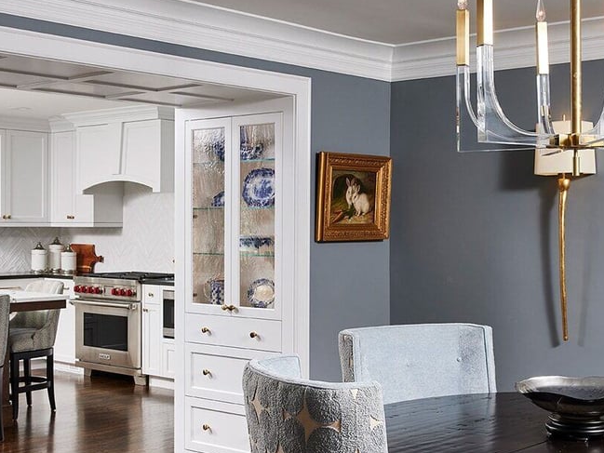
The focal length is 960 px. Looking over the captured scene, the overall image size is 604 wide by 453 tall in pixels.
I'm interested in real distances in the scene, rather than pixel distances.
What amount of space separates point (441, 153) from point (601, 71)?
1002mm

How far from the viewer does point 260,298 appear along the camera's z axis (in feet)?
16.7

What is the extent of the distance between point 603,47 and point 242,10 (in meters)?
1.72

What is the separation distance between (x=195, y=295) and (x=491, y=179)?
1749mm

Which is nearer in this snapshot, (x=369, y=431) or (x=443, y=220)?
(x=369, y=431)

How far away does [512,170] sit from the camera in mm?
4947

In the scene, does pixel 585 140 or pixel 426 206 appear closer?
pixel 585 140

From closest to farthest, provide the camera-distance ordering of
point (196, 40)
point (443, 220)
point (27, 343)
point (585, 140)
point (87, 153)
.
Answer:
point (585, 140), point (196, 40), point (443, 220), point (27, 343), point (87, 153)

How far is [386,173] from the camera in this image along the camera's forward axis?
212 inches

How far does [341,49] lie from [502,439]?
9.46 ft

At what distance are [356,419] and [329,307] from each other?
300cm

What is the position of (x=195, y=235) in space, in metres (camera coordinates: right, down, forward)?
(-0.59, 0.05, 5.41)

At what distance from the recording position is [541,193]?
4.82m

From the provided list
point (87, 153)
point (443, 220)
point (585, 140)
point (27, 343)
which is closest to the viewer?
point (585, 140)

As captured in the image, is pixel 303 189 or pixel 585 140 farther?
pixel 303 189

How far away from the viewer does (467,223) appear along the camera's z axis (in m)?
5.14

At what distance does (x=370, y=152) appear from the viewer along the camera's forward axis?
5372 mm

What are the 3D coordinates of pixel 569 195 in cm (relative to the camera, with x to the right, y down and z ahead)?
(133, -15, 472)

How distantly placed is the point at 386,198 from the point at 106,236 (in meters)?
4.46

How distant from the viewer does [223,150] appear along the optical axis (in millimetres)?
5293

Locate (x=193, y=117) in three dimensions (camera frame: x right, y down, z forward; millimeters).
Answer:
(-608, -611, 5448)

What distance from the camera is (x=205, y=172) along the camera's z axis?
5.39 meters

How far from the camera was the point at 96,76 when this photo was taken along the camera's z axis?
438cm
